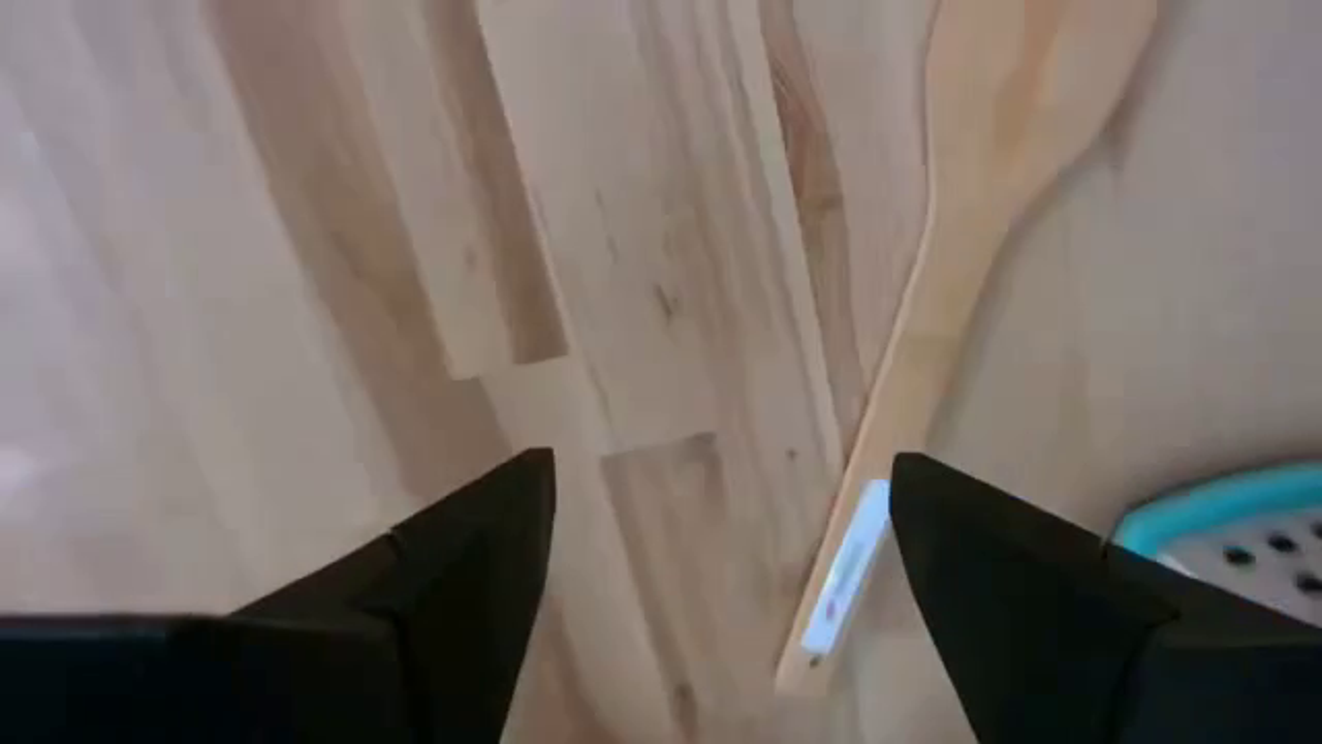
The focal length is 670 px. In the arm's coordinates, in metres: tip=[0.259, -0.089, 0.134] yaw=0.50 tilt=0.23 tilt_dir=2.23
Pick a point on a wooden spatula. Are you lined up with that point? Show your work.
Wooden spatula: pixel (1029, 58)
Spot straight below the gripper: (709, 385)
Gap right in the picture ≈ 0.101 m
Gap up in the picture ≈ 0.106 m
Picture right, in the arm's axes = (cos(yaw), sin(yaw)) = (cos(0.50), sin(0.50)) = (0.878, 0.479)
Picture up, in the arm's axes = (-sin(yaw), cos(yaw)) = (-0.479, 0.878)
Move = gap right * picture right + gap up * picture up = 0.101 * (0.878, 0.479) + 0.106 * (-0.479, 0.878) = (0.038, 0.141) m
New position = tip + move = (0.259, -0.089) + (0.038, 0.141) = (0.297, 0.052) m
Distance to move = sqrt(0.038^2 + 0.141^2) = 0.146 m
Lined up (within 0.02 m)? 0.146 >= 0.02, so no
